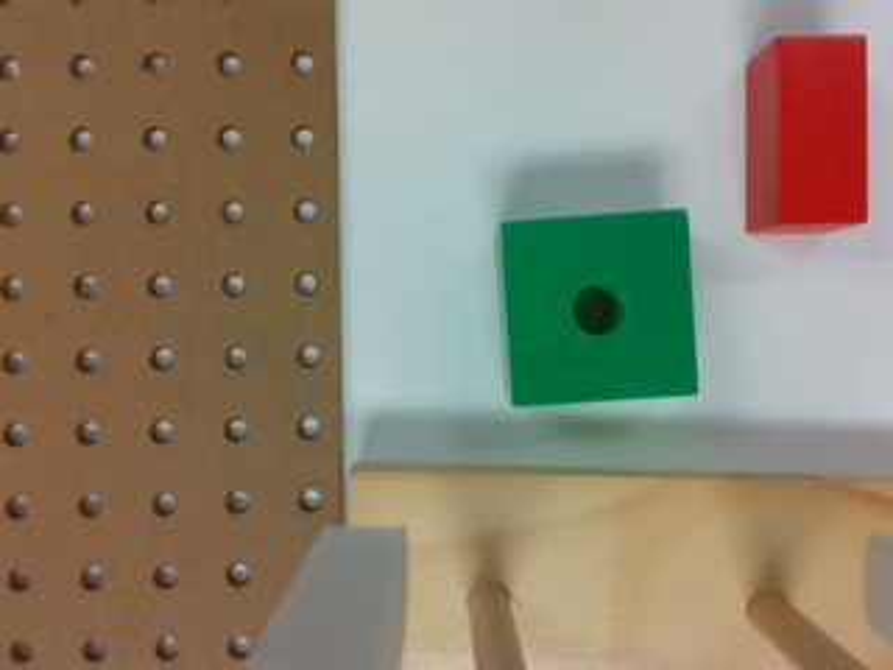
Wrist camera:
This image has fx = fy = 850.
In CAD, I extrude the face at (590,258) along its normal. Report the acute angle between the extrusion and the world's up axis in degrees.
1
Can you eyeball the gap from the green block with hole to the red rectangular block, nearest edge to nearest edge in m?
0.028
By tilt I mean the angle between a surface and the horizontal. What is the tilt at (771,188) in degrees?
85
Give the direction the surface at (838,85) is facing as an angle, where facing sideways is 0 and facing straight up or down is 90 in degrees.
89
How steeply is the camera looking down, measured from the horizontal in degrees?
89
